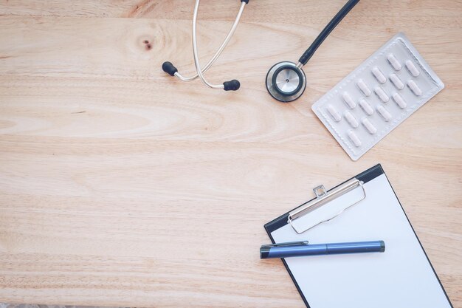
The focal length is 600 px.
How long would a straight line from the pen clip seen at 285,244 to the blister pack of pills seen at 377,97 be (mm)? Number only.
195
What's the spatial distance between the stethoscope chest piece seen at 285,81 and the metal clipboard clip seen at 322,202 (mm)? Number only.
142
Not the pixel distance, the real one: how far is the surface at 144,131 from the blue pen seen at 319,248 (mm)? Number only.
237
